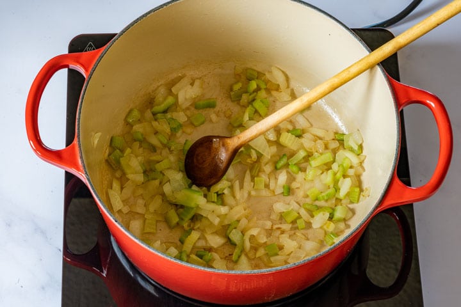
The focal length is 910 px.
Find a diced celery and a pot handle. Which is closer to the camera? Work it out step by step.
Diced celery: at (189, 197), depth ≈ 80.9 cm
Pot handle: at (445, 148), depth ≈ 71.8 cm
Compare the depths: 71.8 < 80.9
Closer: pot handle
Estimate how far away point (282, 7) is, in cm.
81.6
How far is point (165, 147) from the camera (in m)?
0.854
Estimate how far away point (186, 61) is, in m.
0.890
